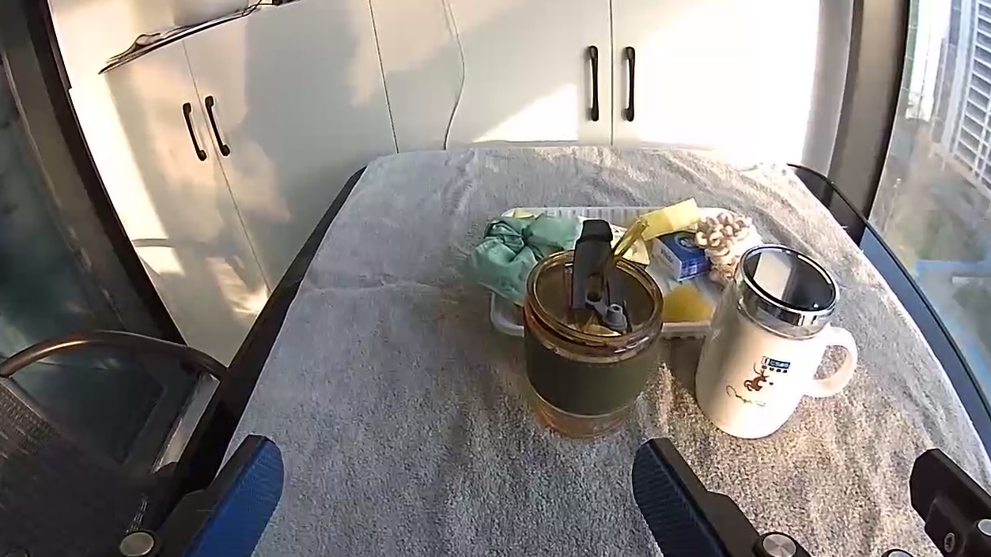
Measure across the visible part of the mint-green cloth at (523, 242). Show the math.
Actual size ≈ 8.3 cm
Opposite edges: (484, 286), (549, 214)
Size in the image = √((549 − 484)² + (286 − 214)²) = 97 px
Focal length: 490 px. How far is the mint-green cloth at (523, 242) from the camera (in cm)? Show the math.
Depth = focal length × actual size / size in the image = 490 × 8.3 / 97 = 41.9 cm
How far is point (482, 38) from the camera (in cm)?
69.8
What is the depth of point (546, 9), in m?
0.652
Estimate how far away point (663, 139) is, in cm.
77.0
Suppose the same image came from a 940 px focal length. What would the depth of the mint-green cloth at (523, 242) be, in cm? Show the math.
Depth = focal length × actual size / size in the image = 940 × 8.3 / 97 = 80.4 cm
